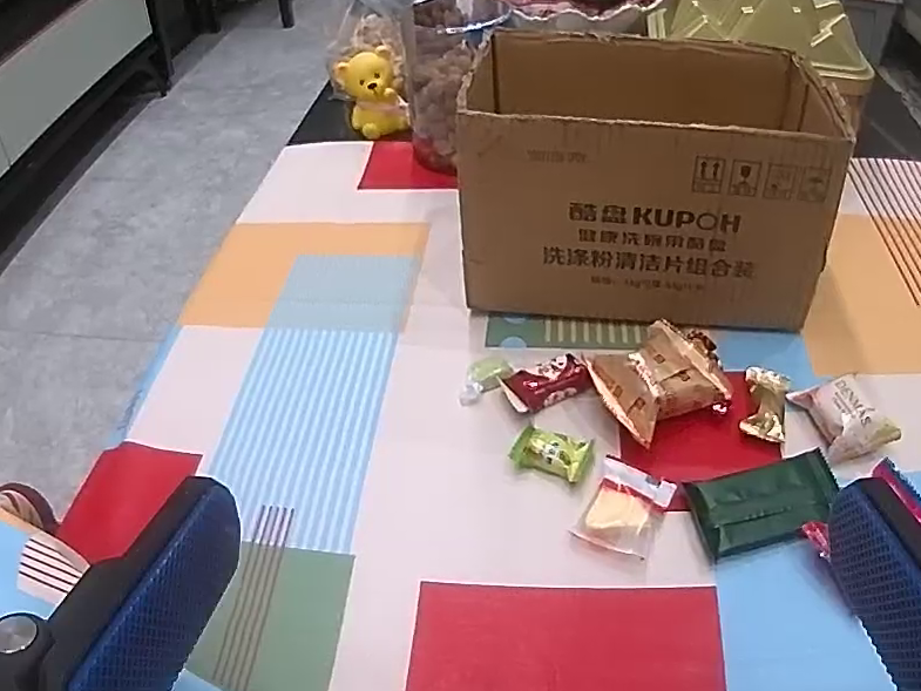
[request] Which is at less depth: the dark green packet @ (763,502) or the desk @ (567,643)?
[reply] Should be the desk.
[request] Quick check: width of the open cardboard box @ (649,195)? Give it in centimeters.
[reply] The open cardboard box @ (649,195): about 22.8 cm.
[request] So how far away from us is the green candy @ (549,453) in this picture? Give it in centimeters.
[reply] That's 39.0 cm.
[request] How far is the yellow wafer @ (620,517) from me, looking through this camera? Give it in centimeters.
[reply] The camera is 36.1 cm from the yellow wafer @ (620,517).
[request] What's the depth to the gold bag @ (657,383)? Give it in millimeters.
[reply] It's about 393 mm away.
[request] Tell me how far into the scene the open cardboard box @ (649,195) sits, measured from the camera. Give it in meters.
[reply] 0.414 m.
